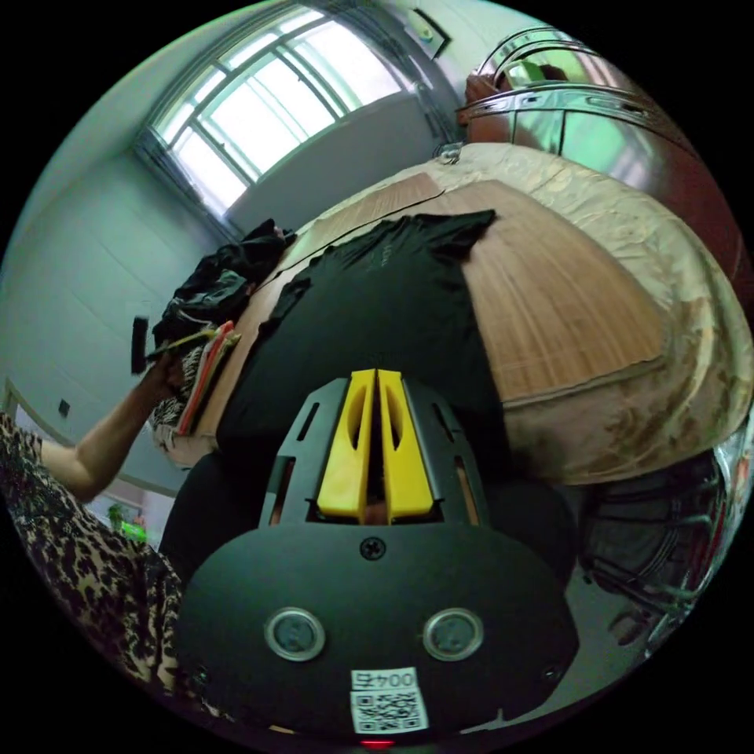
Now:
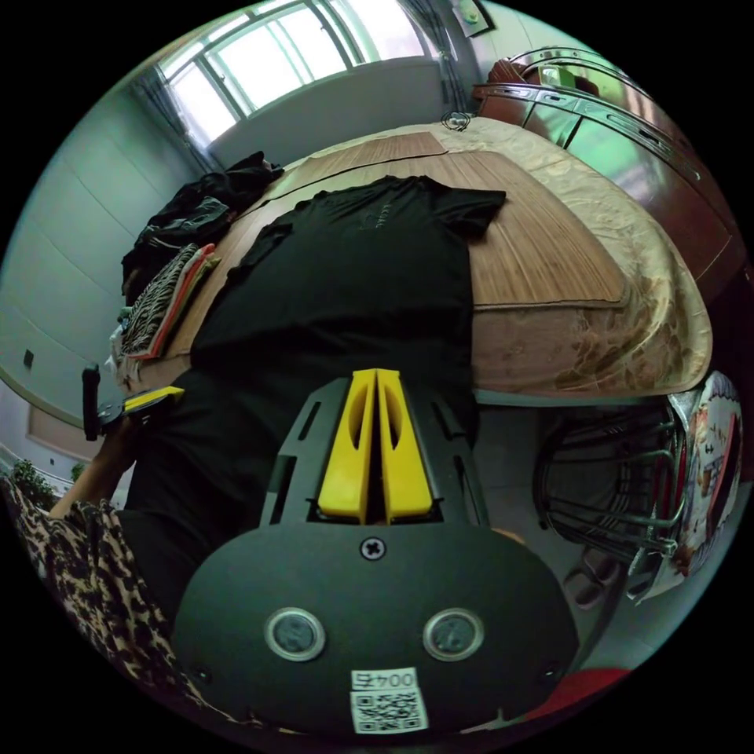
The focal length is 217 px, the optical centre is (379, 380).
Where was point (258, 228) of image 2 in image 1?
[272, 303]
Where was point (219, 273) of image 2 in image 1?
[239, 352]
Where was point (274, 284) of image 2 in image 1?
[281, 376]
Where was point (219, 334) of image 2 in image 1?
[236, 424]
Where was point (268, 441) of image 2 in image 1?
hidden
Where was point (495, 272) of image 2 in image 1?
[507, 352]
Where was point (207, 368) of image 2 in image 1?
[228, 455]
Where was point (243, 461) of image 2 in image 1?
hidden
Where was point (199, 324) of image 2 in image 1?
[221, 407]
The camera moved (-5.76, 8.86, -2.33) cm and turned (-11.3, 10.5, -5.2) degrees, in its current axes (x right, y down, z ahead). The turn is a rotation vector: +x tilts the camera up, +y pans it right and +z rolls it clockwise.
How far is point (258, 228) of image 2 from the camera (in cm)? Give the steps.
Match in image 1: (272, 303)
Lens distortion: too large to triangulate
Estimated depth ~ 61.9 cm
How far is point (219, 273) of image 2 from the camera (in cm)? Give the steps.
Match in image 1: (239, 352)
Lens distortion: too large to triangulate
Estimated depth ~ 56.3 cm
